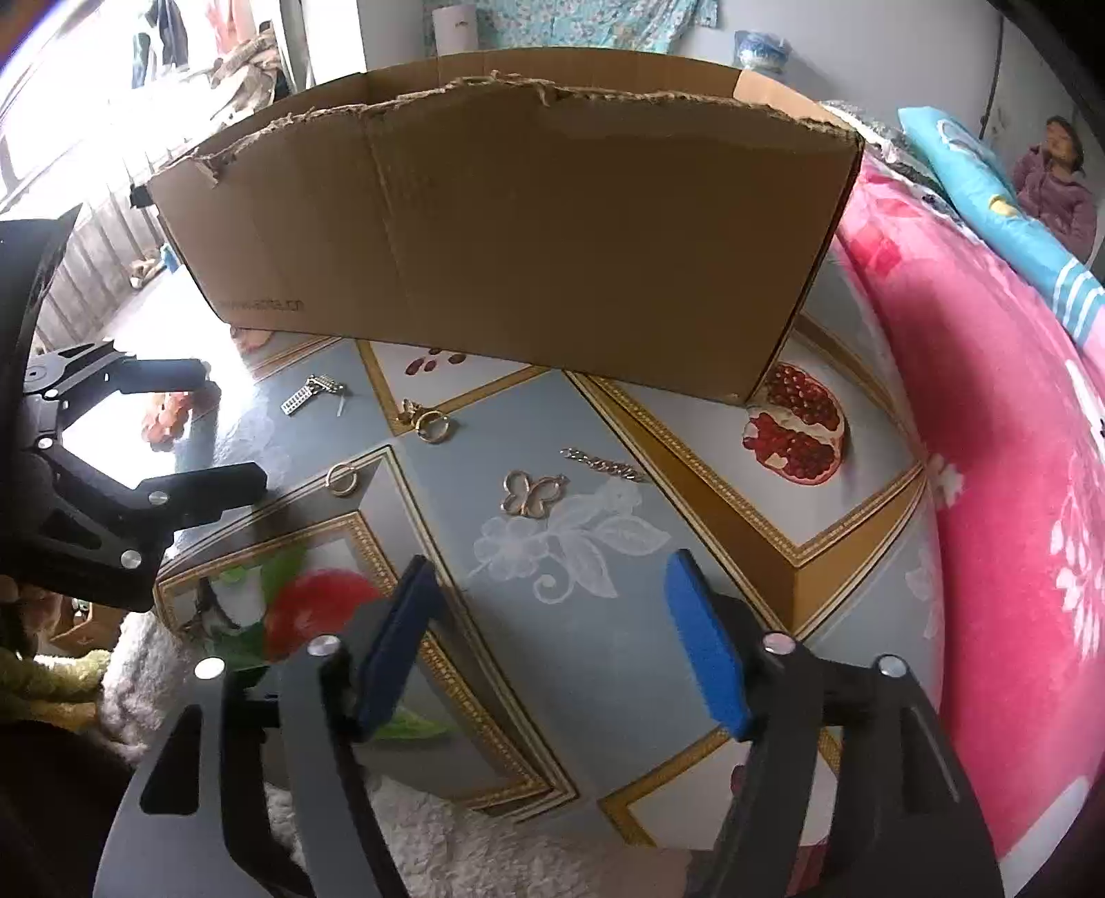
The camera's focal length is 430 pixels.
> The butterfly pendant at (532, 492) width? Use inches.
0.7 in
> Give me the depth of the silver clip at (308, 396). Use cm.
16.6 cm
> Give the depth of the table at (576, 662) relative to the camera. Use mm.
110 mm
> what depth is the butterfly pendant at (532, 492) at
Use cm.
14.0 cm
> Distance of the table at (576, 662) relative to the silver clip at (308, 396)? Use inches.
6.0 in
